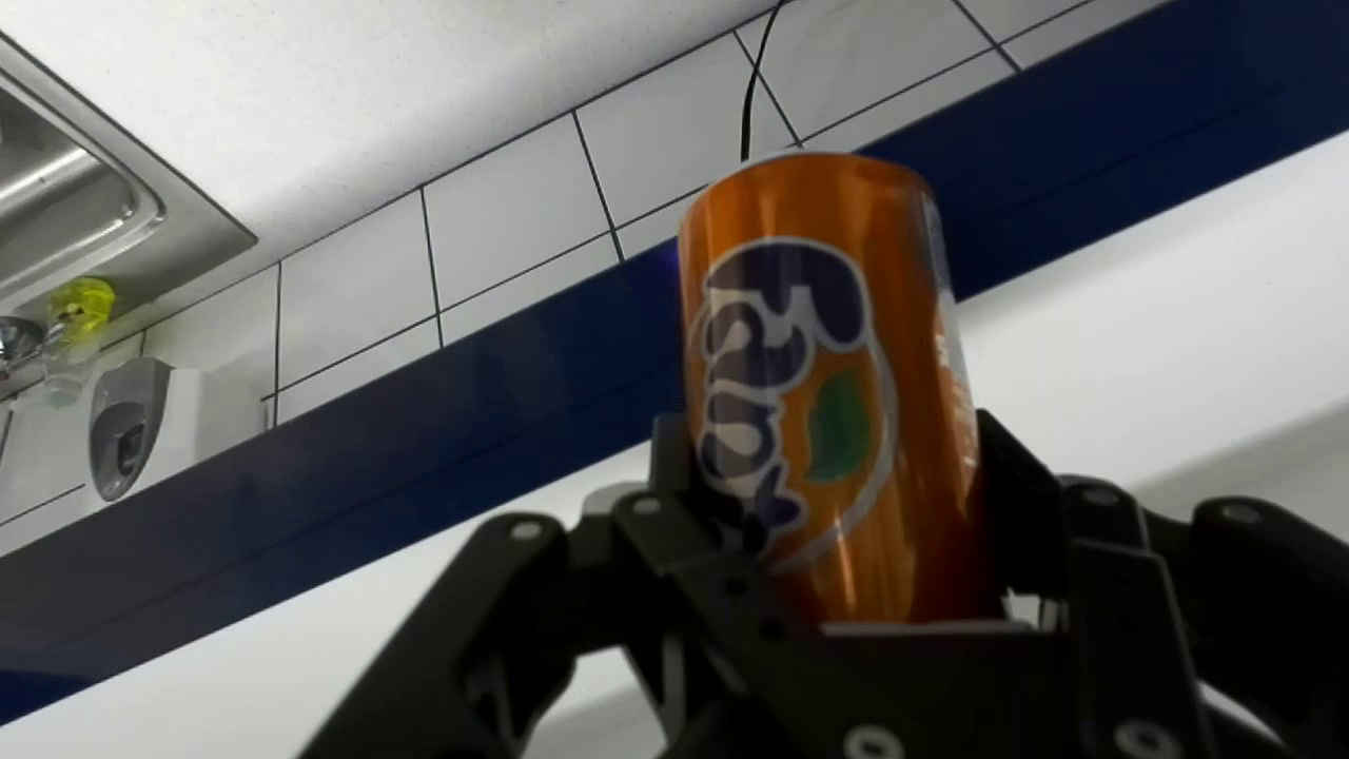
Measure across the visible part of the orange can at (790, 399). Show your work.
Physical span ≈ 5.2 cm
Opposite edges: (687, 414), (964, 375)
Span in the image = √((964 - 687)² + (414 - 375)²) = 280 px
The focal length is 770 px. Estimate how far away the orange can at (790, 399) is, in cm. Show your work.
Distance from the camera = focal length × physical span / span in the image = 770 × 5.2 / 280 = 14.3 cm
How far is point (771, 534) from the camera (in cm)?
12.9
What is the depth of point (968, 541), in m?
0.13
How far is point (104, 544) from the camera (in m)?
0.29
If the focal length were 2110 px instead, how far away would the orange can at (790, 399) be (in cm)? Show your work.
Distance from the camera = focal length × physical span / span in the image = 2110 × 5.2 / 280 = 39.2 cm
